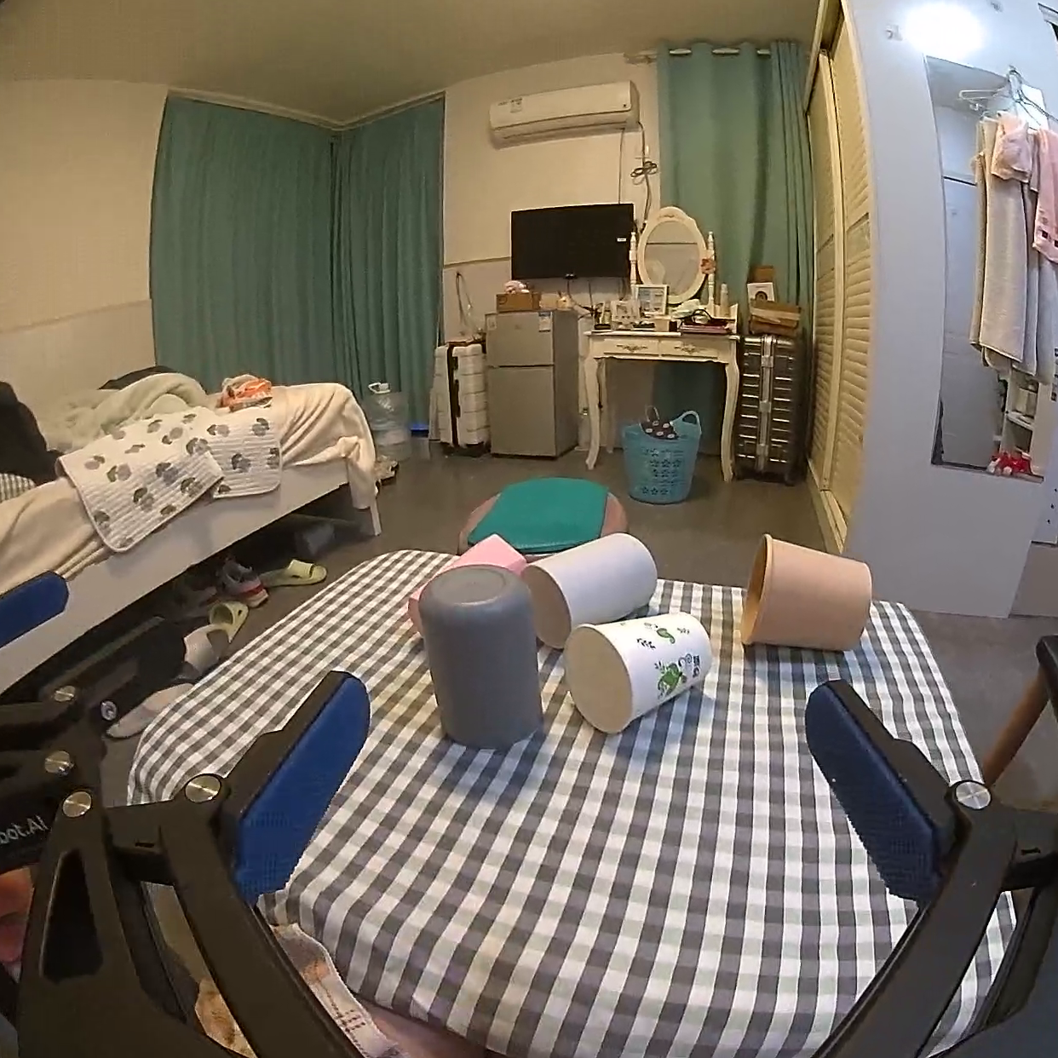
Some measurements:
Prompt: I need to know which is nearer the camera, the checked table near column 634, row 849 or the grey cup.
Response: The checked table

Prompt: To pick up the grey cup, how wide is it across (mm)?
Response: Approximately 66 mm

